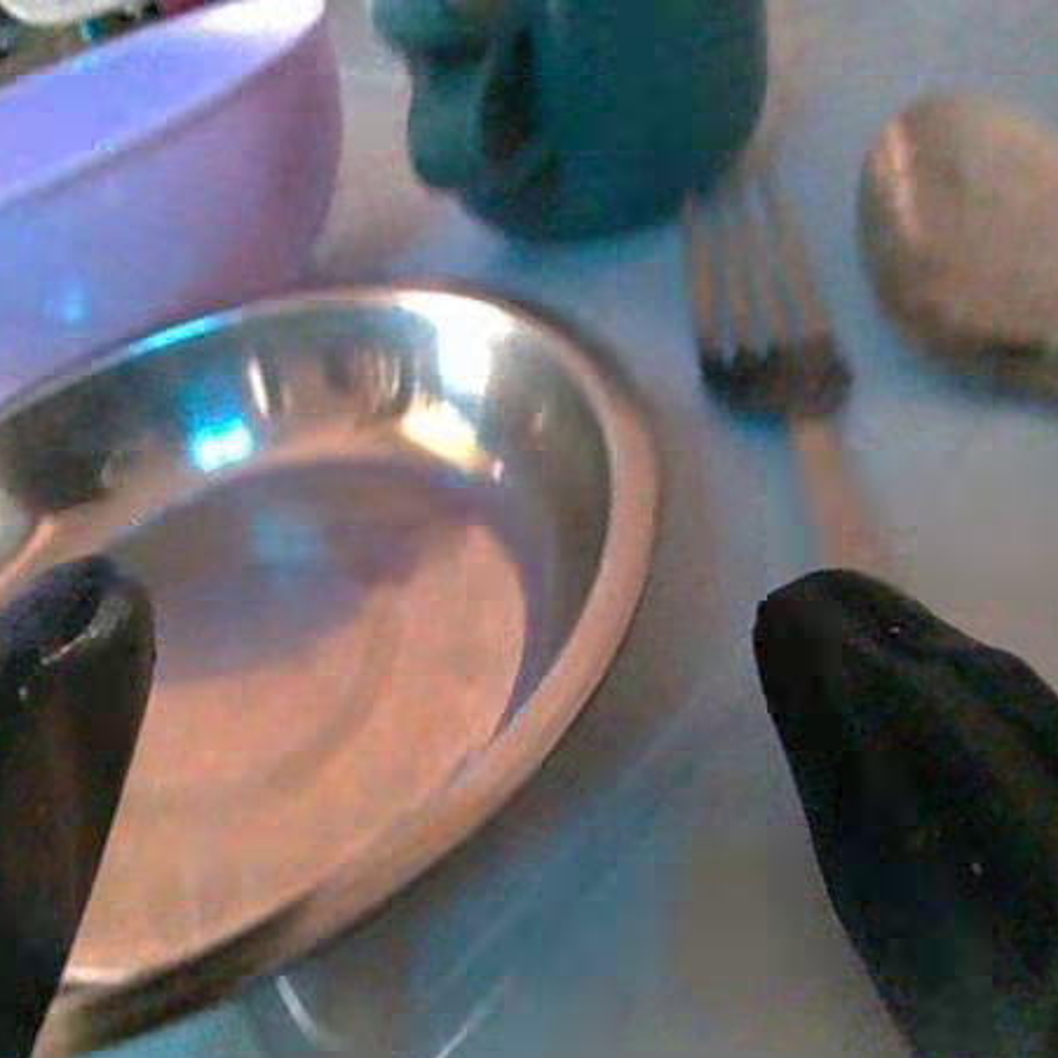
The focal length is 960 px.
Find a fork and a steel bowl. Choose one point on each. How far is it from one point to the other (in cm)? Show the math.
Fork: at (770, 357), depth ≈ 16.2 cm
Steel bowl: at (378, 498), depth ≈ 17.2 cm
Gap across the image ≈ 7.1 cm
Depth gap = 17.2 − 16.2 = 1.0 cm
Distance = √(gap across the image² + depth gap²) = √(7.1² + 1.0²) = 7.2 cm
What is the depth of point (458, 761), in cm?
12.7
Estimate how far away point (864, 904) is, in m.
0.078
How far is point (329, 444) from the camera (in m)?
0.182
